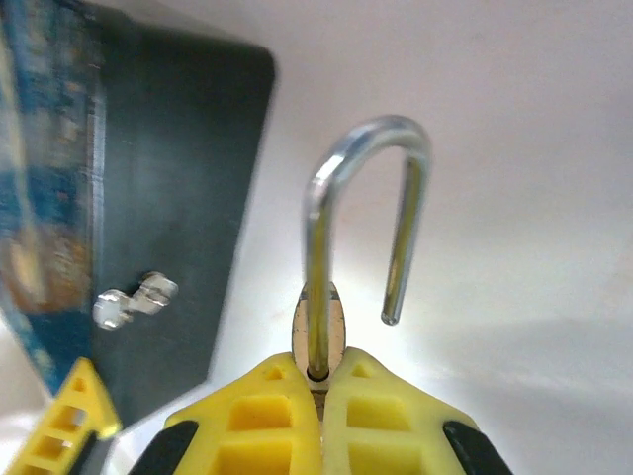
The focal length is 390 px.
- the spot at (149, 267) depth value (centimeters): 18
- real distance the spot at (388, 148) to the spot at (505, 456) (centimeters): 13
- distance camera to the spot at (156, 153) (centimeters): 16
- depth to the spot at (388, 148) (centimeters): 16
